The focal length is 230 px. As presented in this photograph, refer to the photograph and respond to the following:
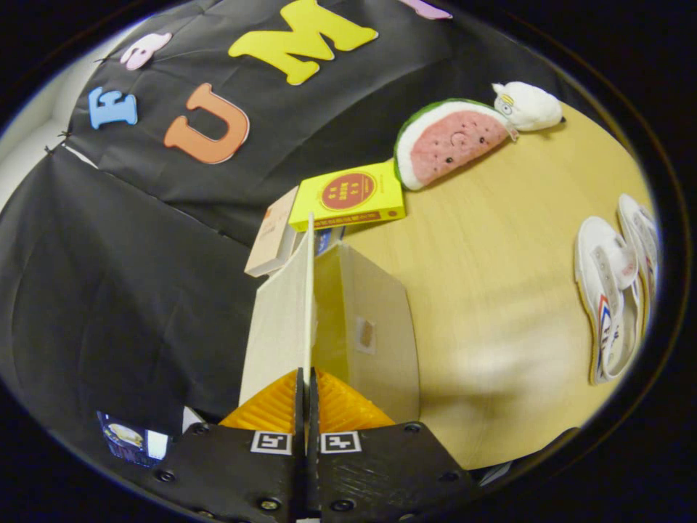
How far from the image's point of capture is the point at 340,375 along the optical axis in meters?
0.188

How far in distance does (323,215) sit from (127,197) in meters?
0.934

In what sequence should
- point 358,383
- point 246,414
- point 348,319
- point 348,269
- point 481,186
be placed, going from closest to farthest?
1. point 246,414
2. point 358,383
3. point 348,319
4. point 348,269
5. point 481,186

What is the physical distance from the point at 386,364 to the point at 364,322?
6.4cm

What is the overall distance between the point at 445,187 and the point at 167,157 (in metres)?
0.970

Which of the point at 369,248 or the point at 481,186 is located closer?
the point at 481,186

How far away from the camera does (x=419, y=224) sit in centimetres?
45.4

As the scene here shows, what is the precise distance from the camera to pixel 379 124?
0.595 metres

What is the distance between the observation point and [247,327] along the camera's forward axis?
3.283 feet

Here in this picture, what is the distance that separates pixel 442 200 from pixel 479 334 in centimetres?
30.5

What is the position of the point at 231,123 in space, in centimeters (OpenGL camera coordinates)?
(-35.8, 53.1, -56.6)

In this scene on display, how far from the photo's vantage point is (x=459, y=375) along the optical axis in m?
0.259

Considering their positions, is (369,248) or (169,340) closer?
(369,248)

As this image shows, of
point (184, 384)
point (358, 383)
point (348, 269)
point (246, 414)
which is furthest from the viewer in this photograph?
point (184, 384)

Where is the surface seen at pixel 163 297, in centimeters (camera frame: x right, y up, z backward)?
(-76.9, -17.4, -74.9)

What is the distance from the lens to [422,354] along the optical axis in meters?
0.315

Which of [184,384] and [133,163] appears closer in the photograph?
[133,163]

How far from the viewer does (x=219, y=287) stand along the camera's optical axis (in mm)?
936

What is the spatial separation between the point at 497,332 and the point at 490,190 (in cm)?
29.2

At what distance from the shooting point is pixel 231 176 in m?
0.747

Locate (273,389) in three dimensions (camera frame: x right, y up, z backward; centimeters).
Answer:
(-3.9, -8.2, -10.7)

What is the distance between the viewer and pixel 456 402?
0.236 metres

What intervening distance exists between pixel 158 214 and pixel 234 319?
0.669m
